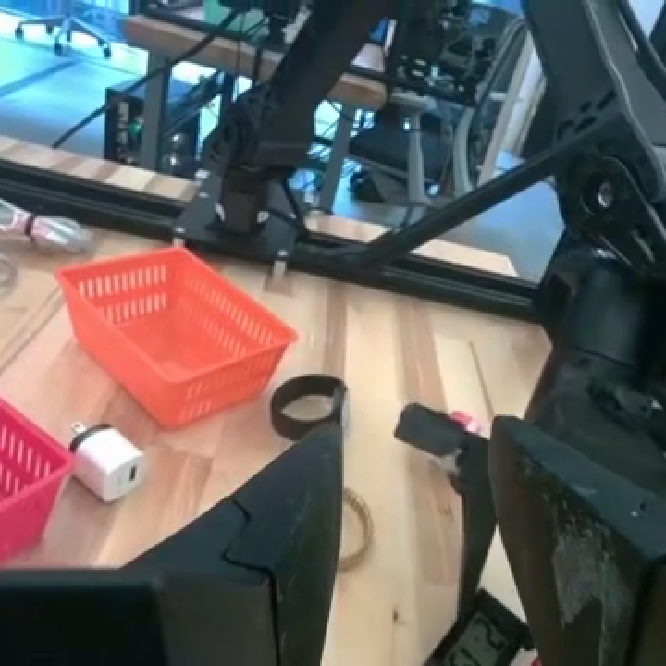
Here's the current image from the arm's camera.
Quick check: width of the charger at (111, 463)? 3.4 cm
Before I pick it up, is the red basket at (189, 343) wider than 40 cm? nope
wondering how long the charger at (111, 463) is 4.7 cm
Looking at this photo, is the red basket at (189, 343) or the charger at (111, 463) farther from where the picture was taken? the red basket
